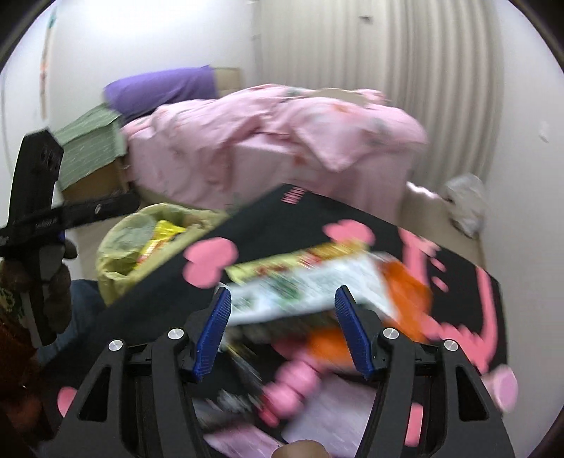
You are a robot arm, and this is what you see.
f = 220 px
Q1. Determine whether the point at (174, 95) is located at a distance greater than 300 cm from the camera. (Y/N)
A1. N

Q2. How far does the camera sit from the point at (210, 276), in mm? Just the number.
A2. 257

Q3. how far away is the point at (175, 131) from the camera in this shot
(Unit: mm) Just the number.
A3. 570

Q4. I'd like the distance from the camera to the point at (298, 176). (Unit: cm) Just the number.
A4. 49.1

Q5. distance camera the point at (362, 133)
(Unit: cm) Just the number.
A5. 38.2

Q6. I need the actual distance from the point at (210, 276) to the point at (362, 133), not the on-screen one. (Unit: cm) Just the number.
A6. 37.8

